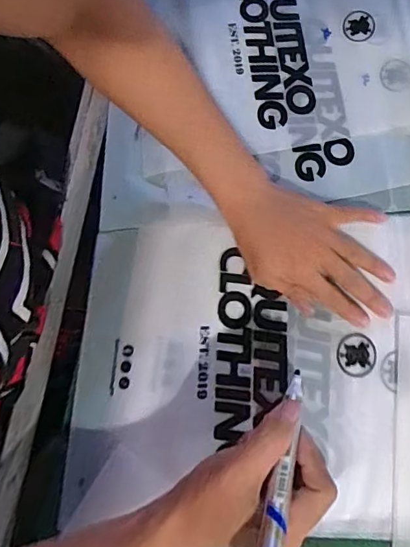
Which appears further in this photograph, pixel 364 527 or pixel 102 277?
pixel 102 277

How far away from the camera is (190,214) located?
0.522 metres

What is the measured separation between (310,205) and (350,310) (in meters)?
0.105

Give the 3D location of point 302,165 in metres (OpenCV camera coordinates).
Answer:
(0.102, -0.115, 0.504)

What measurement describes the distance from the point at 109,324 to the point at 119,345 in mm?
26

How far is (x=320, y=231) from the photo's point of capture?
46.2cm

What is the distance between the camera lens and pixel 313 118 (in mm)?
499

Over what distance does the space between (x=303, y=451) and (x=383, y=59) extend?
1.230 ft

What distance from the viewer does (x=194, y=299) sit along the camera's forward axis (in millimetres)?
513

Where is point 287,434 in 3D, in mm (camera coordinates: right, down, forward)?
(62, 103, 380)

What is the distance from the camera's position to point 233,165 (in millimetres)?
442

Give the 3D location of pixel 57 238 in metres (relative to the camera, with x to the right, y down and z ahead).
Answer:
(-0.137, -0.044, 0.523)

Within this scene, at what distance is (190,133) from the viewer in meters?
0.425

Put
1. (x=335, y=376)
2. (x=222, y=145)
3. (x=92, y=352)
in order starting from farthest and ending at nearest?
(x=92, y=352) → (x=335, y=376) → (x=222, y=145)

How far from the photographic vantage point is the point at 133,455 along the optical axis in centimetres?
50.9

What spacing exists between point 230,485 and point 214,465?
0.017m

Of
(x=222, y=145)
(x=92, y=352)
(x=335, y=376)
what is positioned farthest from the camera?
(x=92, y=352)

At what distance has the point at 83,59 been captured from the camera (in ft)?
1.283

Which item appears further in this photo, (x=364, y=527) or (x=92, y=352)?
(x=92, y=352)

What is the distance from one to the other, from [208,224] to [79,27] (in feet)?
0.745

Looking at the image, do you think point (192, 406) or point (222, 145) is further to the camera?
point (192, 406)

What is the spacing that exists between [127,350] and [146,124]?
0.699 ft

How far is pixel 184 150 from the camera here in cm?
43.8
